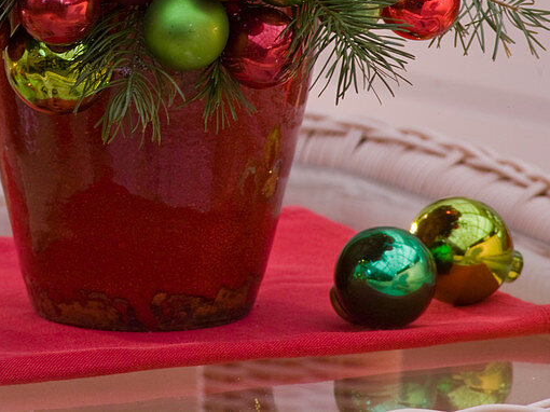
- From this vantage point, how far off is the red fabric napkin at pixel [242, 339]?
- About 84.4 cm
